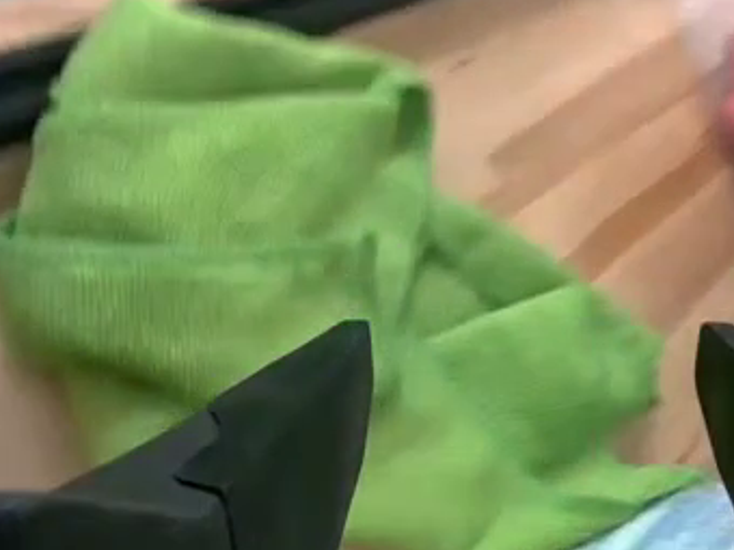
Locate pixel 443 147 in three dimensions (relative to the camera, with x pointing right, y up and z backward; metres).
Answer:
(0.031, 0.051, -0.275)

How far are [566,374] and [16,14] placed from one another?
8.14 inches

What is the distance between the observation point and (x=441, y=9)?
0.956 feet

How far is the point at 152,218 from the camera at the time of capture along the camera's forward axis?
179mm

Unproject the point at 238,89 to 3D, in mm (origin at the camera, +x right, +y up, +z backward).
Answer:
(-37, 54, -210)

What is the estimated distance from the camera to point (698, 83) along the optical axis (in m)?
0.36

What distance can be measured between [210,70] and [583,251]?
0.565ft

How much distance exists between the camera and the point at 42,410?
20.1 cm

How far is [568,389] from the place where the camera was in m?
0.25

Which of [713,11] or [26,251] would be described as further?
[713,11]

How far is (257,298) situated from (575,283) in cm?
13.5

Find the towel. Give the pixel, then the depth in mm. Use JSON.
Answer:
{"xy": [303, 264], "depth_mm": 204}

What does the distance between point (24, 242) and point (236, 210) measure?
1.91 inches

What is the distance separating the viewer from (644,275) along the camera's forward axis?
0.31 metres

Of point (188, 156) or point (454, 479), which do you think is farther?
point (454, 479)

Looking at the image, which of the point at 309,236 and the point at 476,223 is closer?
the point at 309,236

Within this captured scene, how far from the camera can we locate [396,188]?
0.24m

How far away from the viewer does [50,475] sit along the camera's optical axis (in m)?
0.20
